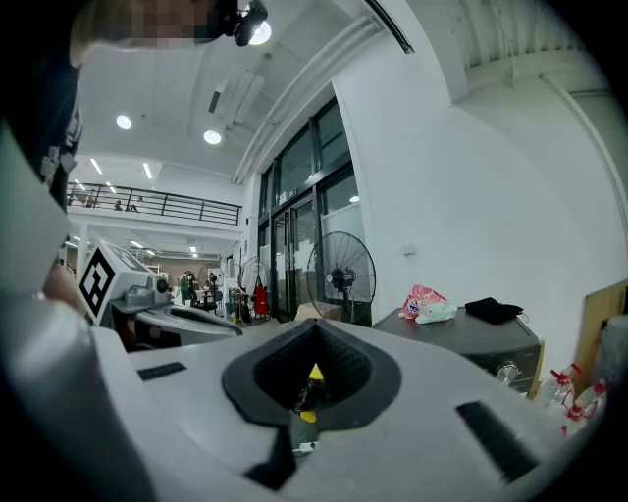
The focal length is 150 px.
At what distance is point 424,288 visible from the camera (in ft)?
2.132

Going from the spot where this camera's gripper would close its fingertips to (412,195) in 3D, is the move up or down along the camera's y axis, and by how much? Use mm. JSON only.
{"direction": "up", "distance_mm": 482}

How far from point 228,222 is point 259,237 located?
4.490ft

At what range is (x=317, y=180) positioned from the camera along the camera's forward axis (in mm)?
2277

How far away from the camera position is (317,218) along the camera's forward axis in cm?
230.9

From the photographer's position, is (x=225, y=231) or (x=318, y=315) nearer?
(x=318, y=315)

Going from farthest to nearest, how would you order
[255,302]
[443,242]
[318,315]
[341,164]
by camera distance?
[255,302]
[341,164]
[318,315]
[443,242]

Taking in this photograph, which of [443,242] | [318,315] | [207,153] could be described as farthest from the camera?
[207,153]

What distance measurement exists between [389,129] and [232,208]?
4695 mm

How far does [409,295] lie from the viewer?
2.326ft

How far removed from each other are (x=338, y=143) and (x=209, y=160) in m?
4.248

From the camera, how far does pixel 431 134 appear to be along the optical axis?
2.894 feet

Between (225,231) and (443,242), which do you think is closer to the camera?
(443,242)

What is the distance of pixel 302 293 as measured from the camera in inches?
99.54

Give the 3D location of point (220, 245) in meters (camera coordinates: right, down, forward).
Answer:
(-3.320, -0.081, 4.673)

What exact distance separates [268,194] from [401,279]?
3797mm

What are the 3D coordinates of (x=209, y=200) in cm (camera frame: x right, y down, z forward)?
(-331.6, -149.0, 396.2)

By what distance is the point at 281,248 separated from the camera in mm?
3065

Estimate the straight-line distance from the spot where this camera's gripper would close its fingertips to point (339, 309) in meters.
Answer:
1.662

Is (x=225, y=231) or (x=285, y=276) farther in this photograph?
(x=225, y=231)

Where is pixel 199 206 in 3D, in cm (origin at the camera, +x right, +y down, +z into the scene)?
(-355.3, -128.0, 380.0)

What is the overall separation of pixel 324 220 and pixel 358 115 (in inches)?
60.80

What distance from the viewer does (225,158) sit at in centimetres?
392.3

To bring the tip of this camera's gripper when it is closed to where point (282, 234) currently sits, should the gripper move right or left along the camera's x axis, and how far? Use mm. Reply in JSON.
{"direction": "left", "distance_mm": 695}

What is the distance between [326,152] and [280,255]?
7.316 ft

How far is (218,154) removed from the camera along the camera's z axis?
3.703 meters

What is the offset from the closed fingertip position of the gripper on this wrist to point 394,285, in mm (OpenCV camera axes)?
(667, 261, 1016)
